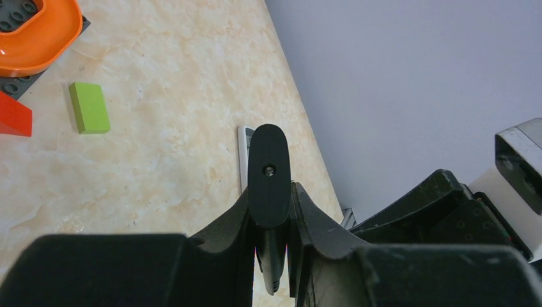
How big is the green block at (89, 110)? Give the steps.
Physical span ≈ 5.3 cm
Endpoints: (83, 82), (95, 133)
Span in the image = √((95 - 83)² + (133 - 82)²) = 52 px
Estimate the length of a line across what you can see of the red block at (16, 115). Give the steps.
Physical span ≈ 2.8 cm
Endpoints: (16, 100), (16, 135)
Span in the image = 135 - 100 = 35 px
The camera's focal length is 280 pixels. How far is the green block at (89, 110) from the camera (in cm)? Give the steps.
Depth = focal length · physical span / span in the image = 280 · 5.3 / 52 = 28.5 cm
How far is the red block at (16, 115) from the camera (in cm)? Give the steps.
Depth = focal length · physical span / span in the image = 280 · 2.8 / 35 = 22.4 cm
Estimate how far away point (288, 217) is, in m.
0.093
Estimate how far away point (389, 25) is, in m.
0.689
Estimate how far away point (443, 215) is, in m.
0.202
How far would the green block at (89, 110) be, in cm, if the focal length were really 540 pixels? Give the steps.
Depth = focal length · physical span / span in the image = 540 · 5.3 / 52 = 55.0 cm
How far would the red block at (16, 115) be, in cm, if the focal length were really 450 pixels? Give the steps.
Depth = focal length · physical span / span in the image = 450 · 2.8 / 35 = 36.0 cm
